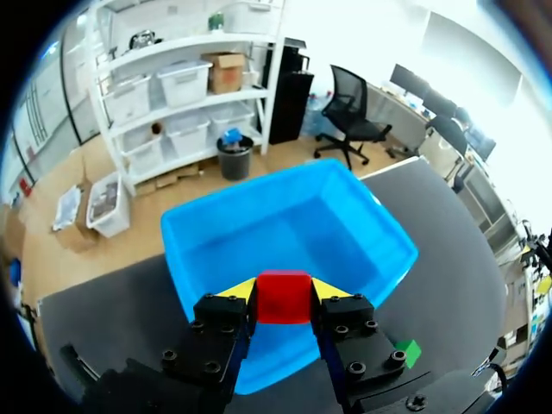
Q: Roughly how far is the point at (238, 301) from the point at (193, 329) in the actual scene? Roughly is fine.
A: 28 mm.
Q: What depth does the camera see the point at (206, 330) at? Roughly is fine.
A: 62 mm.
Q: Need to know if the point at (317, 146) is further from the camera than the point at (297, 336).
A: Yep.
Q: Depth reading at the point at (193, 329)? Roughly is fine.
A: 61 mm.
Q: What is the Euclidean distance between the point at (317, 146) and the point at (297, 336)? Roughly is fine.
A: 1773 mm.
